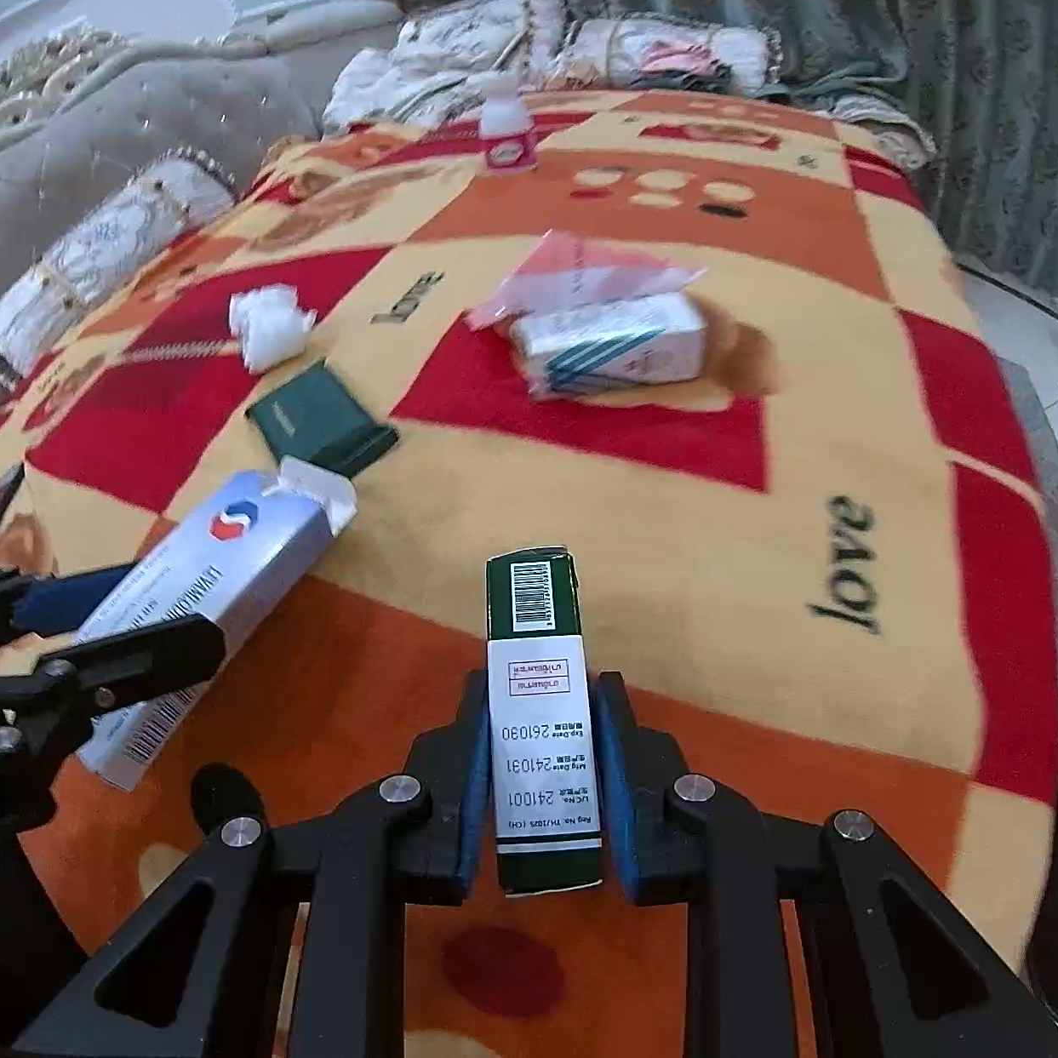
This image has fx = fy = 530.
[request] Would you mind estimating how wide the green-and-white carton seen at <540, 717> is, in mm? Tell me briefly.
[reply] Probably around 19 millimeters.
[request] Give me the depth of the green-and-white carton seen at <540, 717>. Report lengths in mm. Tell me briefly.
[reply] It's 94 millimeters away.
